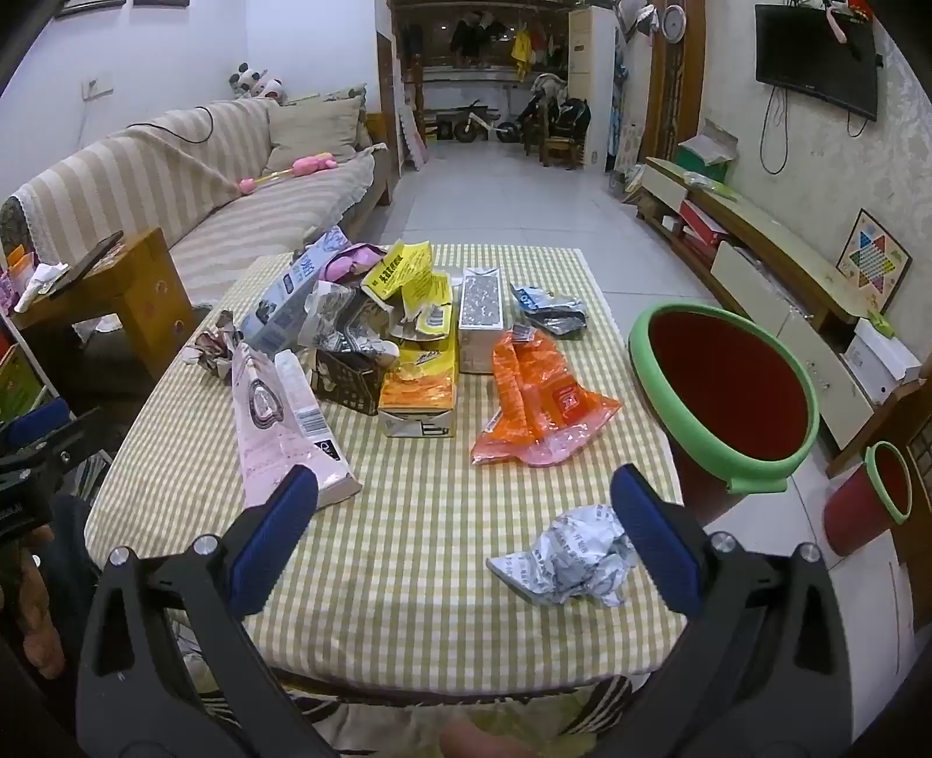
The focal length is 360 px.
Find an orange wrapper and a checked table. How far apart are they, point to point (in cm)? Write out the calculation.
Orange wrapper: pixel (536, 396), depth ≈ 26.8 cm
Checked table: pixel (408, 554), depth ≈ 21.2 cm
Gap in the image plane ≈ 13.6 cm
Depth gap = 26.8 - 21.2 = 5.6 cm
Total distance = sqrt(gap in the image plane^2 + depth gap^2) = sqrt(13.6^2 + 5.6^2) = 14.7 cm
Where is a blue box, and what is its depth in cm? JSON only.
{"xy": [291, 297], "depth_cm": 31.4}
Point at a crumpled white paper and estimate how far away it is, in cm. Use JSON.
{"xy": [574, 554], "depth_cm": 16.0}
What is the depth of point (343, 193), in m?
1.08
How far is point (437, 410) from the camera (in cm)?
26.4
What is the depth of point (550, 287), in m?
0.45
